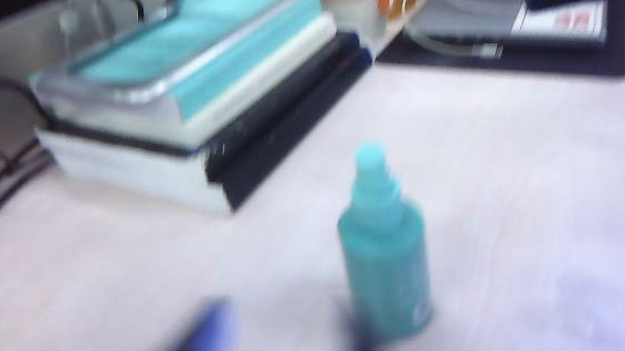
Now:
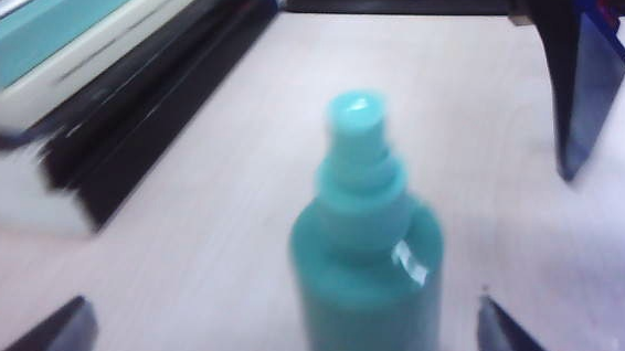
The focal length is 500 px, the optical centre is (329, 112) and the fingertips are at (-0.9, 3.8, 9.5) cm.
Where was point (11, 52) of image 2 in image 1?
[192, 99]
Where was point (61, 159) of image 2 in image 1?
[215, 166]
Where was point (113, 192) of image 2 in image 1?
[243, 189]
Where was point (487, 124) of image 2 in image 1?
[515, 162]
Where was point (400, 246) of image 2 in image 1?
[397, 229]
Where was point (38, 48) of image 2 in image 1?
[207, 96]
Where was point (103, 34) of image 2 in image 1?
[245, 86]
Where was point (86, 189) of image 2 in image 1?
[227, 185]
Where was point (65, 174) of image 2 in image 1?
[216, 176]
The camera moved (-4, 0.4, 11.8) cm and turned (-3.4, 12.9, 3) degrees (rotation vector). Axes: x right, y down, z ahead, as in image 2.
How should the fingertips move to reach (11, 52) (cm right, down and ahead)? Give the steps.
In image 1: (192, 99)
Lens distortion: small
Corrected for the turn = (192, 99) rotated by (3.4, -12.9, -3) degrees = (59, 78)
Shift in x = 59 - 11 = 48 px
Pixels from centre = 59 - 329 = -270 px
Depth = (focal length · move right - pixels from centre · move ahead) / shift = (500 · (-4) - (-270) · 11.8) / 48 = (-2000 - (-3186)) / 48 = 1186 / 48 = 24.7 cm
Right of the camera ≈ -15.5 cm
Down from the camera ≈ -3.0 cm
From the fingertips = (right, down, depth) - fingertips = (-15.5, -3.0, 24.7) - (-0.9, 3.8, 9.5) = (-14.6, -6.8, 15.2) cm
Between the fingers? no
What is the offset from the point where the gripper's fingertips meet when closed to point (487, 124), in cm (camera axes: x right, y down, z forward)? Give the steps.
In image 1: (515, 162)
Lens distortion: small
Corrected for the turn = (515, 162) rotated by (3.4, -12.9, -3) degrees = (396, 124)
Shift in x = 396 - 487 = -91 px
Pixels from centre = 396 - 329 = 67 px
Depth = (focal length · move right - pixels from centre · move ahead) / shift = (500 · (-4) - 67 · 11.8) / (-91) = (-2000 - 790.6) / (-91) = -2790.6 / (-91) = 30.7 cm
Right of the camera = (x - centre x) · depth / focal length = (487 - 329) · 30.7 / 500 = 9.7 cm
Down from the camera = (y - centre y) · depth / focal length = (124 - 112) · 30.7 / 500 = 0.7 cm
From the fingertips = (right, down, depth) - fingertips = (9.7, 0.7, 30.7) - (-0.9, 3.8, 9.5) = (10.6, -3.1, 21.2) cm
Between the fingers? no
